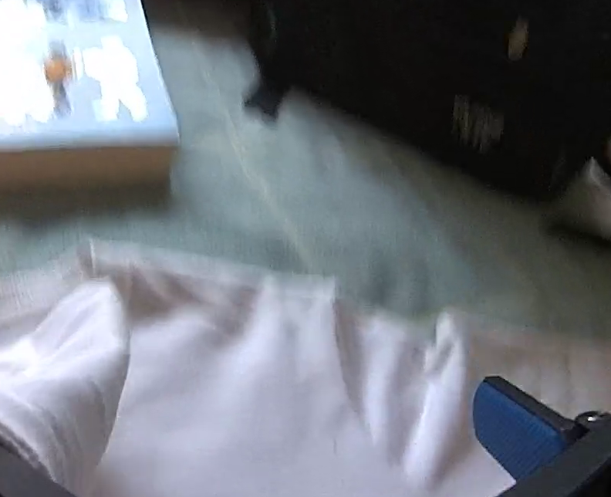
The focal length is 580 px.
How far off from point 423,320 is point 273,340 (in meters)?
0.09

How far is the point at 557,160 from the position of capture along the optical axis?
0.43 meters

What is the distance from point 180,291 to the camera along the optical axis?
25.2 cm

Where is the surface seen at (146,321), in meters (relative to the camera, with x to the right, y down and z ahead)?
(-0.068, 0.031, 0.240)

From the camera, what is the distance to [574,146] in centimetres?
43.2

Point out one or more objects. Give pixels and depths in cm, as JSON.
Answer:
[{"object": "book", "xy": [17, 72], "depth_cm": 31.1}]

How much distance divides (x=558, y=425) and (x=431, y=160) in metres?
0.36

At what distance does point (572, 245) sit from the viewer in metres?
0.43

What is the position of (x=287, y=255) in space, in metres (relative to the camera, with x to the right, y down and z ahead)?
(-0.010, 0.003, 0.304)

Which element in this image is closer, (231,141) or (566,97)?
(231,141)

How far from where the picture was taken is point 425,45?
1.342ft

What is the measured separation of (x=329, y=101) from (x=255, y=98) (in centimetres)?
6.4

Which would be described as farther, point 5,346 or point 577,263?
point 577,263

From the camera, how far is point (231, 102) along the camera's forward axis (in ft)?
1.31

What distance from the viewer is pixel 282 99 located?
1.404 feet

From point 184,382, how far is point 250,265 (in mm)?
81

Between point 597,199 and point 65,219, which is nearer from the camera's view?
point 65,219

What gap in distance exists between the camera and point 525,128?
42.0 centimetres
